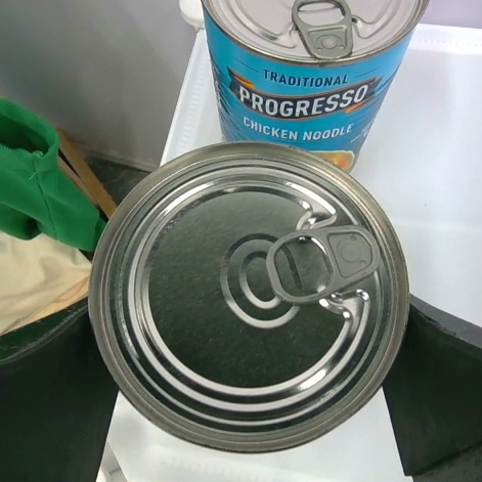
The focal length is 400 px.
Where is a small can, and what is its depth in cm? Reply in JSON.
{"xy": [248, 299], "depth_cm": 9.8}
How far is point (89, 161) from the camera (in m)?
0.616
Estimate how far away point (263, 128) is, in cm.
17.4
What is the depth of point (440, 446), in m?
0.092
